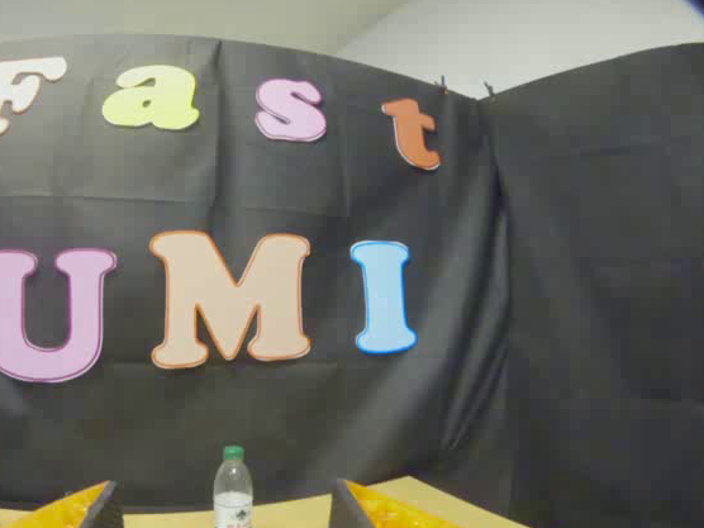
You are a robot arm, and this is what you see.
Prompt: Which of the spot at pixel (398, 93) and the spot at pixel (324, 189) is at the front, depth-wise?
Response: The spot at pixel (324, 189).

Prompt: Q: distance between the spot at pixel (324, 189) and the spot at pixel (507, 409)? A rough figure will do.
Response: ~0.86 meters.

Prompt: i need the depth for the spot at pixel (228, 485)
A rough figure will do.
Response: ~0.50 meters.

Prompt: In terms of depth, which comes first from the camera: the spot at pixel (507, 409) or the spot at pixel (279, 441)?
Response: The spot at pixel (279, 441).

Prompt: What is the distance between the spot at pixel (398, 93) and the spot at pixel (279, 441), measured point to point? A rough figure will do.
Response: ~1.23 meters.

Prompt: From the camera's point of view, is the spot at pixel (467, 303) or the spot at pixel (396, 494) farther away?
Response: The spot at pixel (467, 303).

